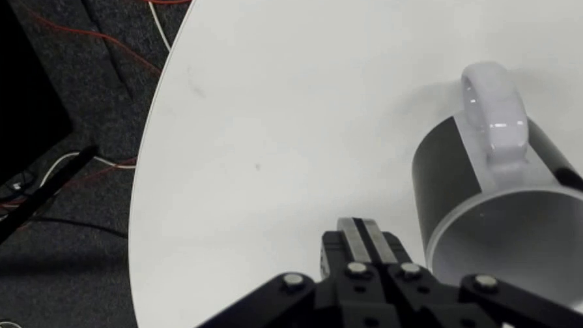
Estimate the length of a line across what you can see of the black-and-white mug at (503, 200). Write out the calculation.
Actual size ≈ 8.3 cm
Edges: (426, 258), (564, 156)
Size in pixels = √((564 - 426)² + (258 - 156)²) = 172 px
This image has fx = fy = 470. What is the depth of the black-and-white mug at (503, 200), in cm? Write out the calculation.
Distance from the camera = focal length · actual size / size in pixels = 470 · 8.3 / 172 = 22.7 cm
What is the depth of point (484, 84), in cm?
22.8
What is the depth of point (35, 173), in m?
1.346
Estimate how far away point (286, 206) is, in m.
0.368
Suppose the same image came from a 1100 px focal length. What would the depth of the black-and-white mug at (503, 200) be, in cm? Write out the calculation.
Distance from the camera = focal length · actual size / size in pixels = 1100 · 8.3 / 172 = 53.1 cm
